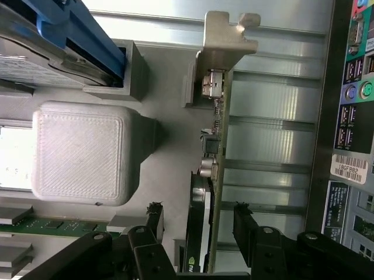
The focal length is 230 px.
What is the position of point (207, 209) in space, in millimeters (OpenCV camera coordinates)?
(12, 38, 130)

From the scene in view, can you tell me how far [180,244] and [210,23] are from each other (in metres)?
0.182

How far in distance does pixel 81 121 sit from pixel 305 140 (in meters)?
0.202

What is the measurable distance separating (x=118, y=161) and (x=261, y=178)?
0.178 m

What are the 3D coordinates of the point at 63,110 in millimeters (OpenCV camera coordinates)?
(-33, -9, 61)

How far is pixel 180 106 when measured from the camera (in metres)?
0.201

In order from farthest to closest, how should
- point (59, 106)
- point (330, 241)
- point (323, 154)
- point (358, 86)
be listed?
1. point (323, 154)
2. point (358, 86)
3. point (330, 241)
4. point (59, 106)

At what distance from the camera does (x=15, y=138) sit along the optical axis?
0.185 meters

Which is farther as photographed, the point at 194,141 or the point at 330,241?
the point at 194,141

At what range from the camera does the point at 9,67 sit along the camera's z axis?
0.391ft

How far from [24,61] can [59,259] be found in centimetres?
8.4

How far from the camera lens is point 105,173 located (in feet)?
0.202

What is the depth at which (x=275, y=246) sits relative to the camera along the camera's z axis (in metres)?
0.091

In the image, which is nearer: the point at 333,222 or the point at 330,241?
the point at 330,241

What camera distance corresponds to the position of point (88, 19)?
96mm

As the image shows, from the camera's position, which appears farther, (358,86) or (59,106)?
(358,86)

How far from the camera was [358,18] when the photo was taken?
0.176m

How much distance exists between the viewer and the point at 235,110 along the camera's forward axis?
0.207 metres

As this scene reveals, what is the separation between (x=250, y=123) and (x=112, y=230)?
14.9 centimetres

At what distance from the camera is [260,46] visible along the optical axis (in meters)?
0.202

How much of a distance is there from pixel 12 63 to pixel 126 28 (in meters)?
0.116

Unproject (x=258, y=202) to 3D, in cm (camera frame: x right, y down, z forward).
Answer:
(6.7, 5.6, 21.5)

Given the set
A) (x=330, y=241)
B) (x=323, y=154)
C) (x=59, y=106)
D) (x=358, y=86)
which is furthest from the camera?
(x=323, y=154)
